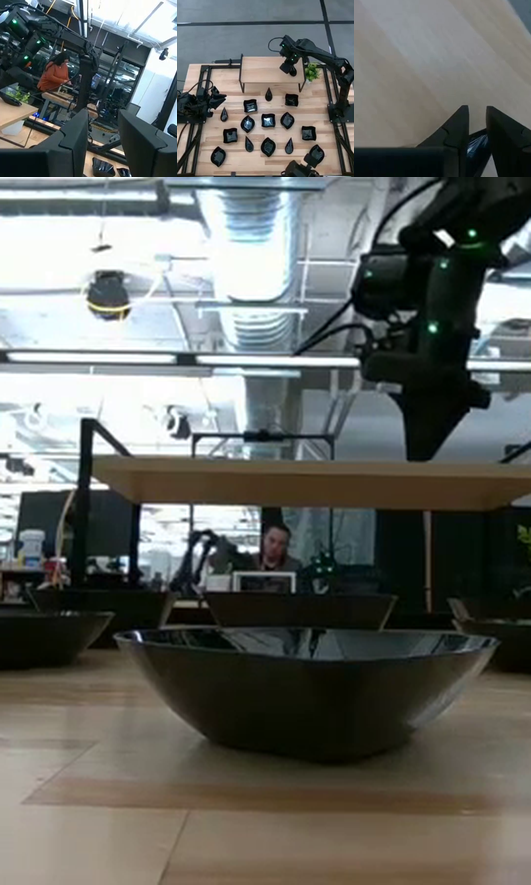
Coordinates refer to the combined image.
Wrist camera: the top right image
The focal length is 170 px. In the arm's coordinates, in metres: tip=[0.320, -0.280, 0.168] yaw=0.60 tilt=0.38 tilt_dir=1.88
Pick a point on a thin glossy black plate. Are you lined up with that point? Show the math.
Thin glossy black plate: at (474, 140)
Spot straight below the gripper: (471, 107)
Offset right in the picture ≈ 0.001 m
Offset up in the picture ≈ -0.024 m
Picture right, in the arm's axes = (cos(yaw), sin(yaw)) = (cos(0.60), sin(0.60)) = (0.825, 0.565)
Picture up, in the arm's axes = (-sin(yaw), cos(yaw)) = (-0.565, 0.825)
Move = offset right * picture right + offset up * picture up = 0.001 * (0.825, 0.565) + (-0.024) * (-0.565, 0.825) = (0.014, -0.019) m
Goal = tip + move = (0.320, -0.280) + (0.014, -0.019) = (0.334, -0.299) m
Distance to move = sqrt(0.014^2 + (-0.019)^2) = 0.024 m
Lined up (within 0.02 m)? 0.024 >= 0.02, so no
